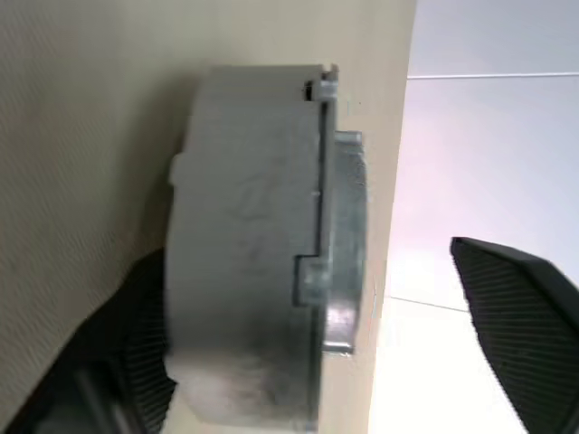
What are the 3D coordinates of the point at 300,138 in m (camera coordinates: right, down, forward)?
(0.001, -0.016, 0.069)

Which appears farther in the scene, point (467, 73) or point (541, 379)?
point (467, 73)

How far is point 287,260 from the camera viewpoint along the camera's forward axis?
63 mm

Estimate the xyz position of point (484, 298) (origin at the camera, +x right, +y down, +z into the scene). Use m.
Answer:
(0.045, 0.019, 0.085)

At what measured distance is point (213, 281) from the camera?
0.211ft

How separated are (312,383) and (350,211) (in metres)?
0.04

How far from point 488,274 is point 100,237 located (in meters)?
0.09

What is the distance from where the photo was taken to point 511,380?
0.07 metres

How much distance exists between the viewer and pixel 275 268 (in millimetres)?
63

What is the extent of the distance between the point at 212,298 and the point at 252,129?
0.03 m

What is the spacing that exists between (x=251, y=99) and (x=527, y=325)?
71 millimetres

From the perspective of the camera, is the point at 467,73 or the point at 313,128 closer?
the point at 313,128

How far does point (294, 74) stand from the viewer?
8.0 centimetres

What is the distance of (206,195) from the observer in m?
0.07

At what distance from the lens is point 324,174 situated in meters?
0.07

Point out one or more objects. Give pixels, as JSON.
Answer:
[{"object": "lid", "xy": [344, 235]}]

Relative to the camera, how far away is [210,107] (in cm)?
7.3
